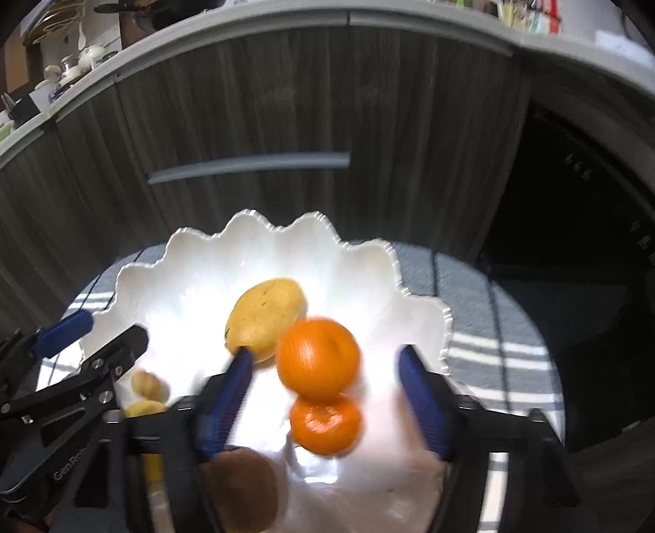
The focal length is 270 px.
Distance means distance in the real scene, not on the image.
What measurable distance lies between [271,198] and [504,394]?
658mm

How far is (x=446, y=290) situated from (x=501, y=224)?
49.7 centimetres

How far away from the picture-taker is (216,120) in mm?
523

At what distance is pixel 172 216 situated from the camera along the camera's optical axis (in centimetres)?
73.4

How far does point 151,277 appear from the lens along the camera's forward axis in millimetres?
199

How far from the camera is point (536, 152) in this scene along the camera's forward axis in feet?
1.280

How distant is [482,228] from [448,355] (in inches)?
24.53

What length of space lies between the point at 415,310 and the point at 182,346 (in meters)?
0.194

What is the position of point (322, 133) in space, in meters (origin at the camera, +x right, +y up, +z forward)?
(-0.010, 0.299, 0.549)

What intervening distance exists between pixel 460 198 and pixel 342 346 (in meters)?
0.639

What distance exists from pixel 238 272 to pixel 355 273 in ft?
0.338

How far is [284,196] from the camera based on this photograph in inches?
26.61

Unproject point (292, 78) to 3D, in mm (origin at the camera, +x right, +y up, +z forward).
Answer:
(-71, 395, 454)

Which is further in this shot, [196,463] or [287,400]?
[287,400]

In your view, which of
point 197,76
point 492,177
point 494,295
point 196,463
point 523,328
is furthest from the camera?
point 492,177

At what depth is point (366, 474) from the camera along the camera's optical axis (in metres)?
0.128

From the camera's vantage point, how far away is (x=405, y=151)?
562 millimetres

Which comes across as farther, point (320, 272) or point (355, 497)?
point (320, 272)

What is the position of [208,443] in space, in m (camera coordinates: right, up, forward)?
(-0.036, -0.053, 0.062)

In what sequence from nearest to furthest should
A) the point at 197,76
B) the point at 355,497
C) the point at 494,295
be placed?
1. the point at 355,497
2. the point at 494,295
3. the point at 197,76

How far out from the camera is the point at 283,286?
0.671 feet

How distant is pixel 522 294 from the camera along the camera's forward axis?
65.6 centimetres

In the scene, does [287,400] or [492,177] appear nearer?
[287,400]
